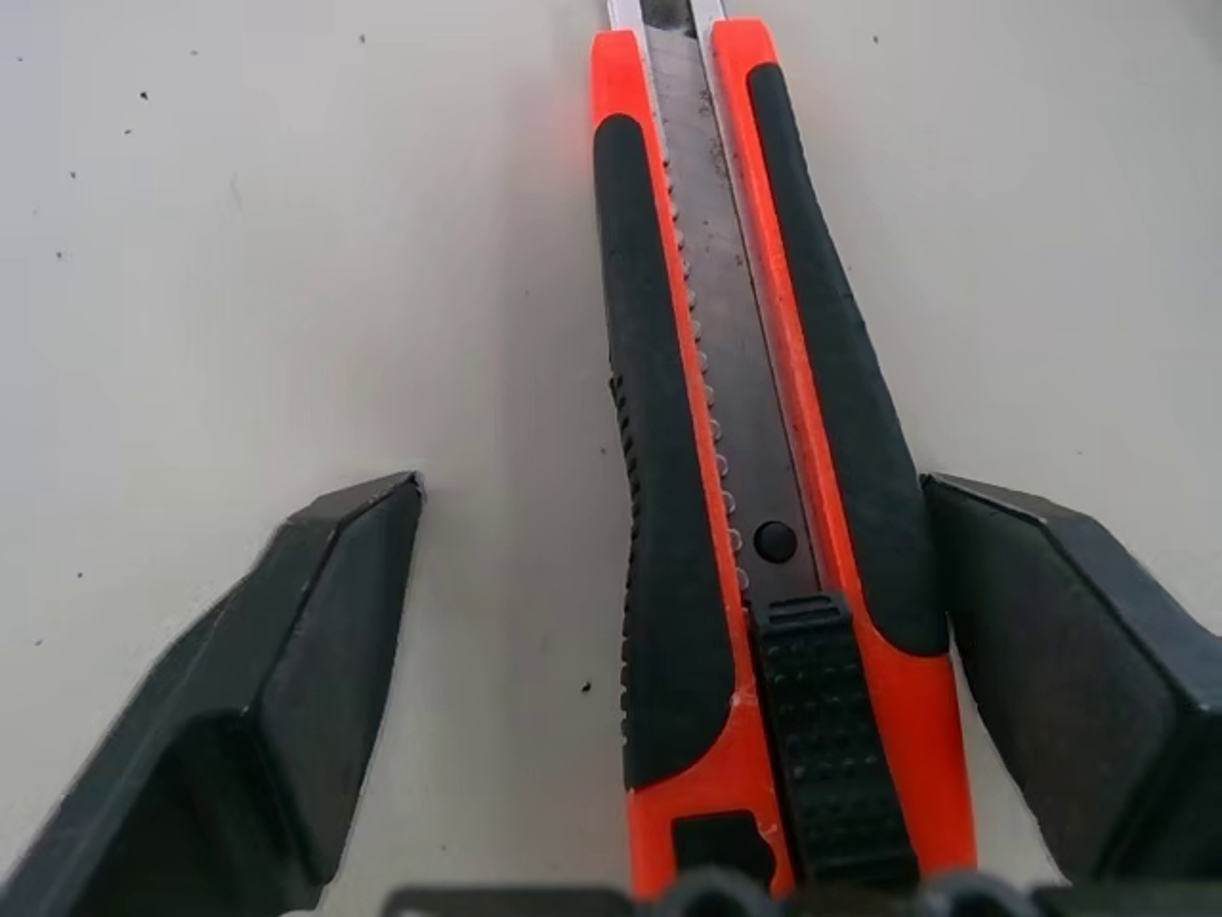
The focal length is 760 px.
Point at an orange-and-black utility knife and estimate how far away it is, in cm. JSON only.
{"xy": [795, 744], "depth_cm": 7.4}
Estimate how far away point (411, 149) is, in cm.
11.3
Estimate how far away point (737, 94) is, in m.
0.102
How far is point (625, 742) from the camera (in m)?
0.076
